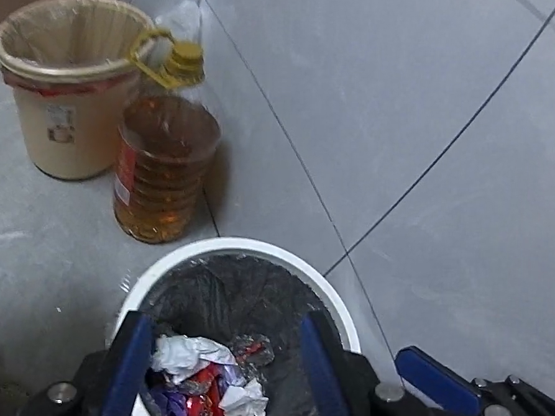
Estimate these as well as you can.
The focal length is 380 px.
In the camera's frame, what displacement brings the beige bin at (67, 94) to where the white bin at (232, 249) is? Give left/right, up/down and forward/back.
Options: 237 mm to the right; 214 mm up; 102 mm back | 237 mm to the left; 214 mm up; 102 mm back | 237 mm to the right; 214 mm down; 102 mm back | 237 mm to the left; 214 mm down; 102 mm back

237 mm to the right; 214 mm down; 102 mm back

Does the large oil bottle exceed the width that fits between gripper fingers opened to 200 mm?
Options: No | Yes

No

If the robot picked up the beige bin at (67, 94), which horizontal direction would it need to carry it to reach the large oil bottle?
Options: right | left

right

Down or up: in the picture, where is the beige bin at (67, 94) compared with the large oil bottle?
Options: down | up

up

